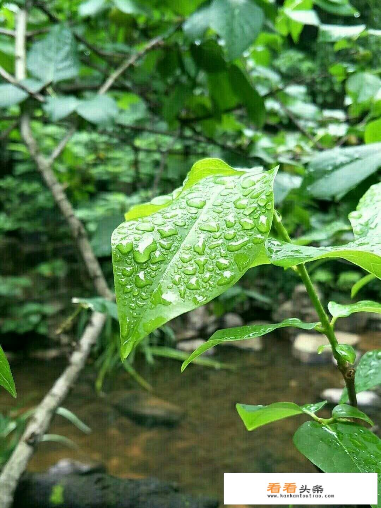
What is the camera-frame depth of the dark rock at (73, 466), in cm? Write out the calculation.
Opposite edges: (48, 469), (106, 470)
Physical size across the view: about 14.7 cm
Size in pixels = sqrt((106 - 48)^2 + (470 - 469)^2) = 58 px
Focal length: about 440 px
Depth = focal length * physical size / size in pixels = 440 * 14.7 / 58 = 111.5 cm
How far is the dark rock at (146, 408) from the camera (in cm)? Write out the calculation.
Opposite edges: (112, 396), (179, 423)
Physical size across the view: about 25.8 cm
Size in pixels = sqrt((179 - 112)^2 + (423 - 396)^2) = 72 px
Depth = focal length * physical size / size in pixels = 440 * 25.8 / 72 = 157.7 cm
